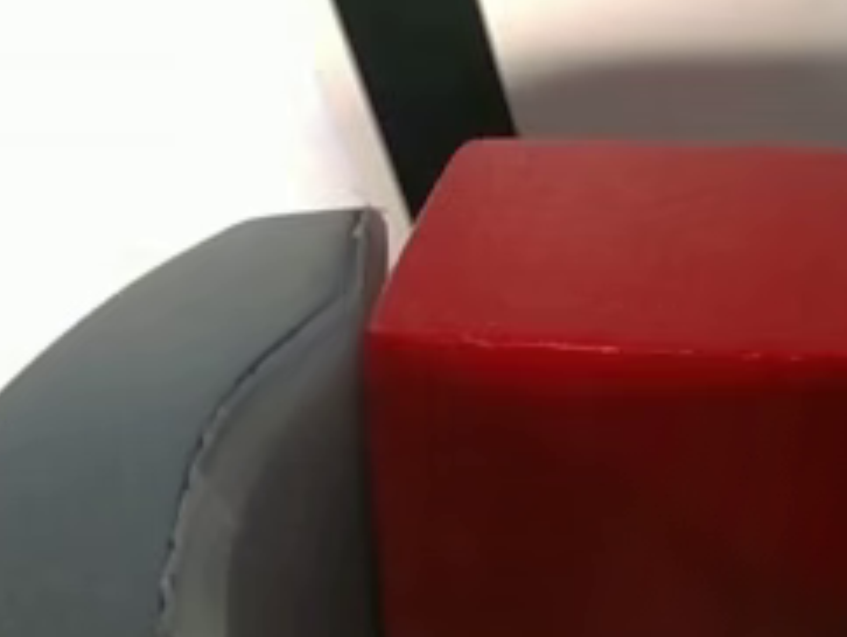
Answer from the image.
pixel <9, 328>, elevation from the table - 0.000 metres.
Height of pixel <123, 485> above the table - 0.098 metres.
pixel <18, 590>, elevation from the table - 0.107 metres.
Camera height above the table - 0.157 metres.
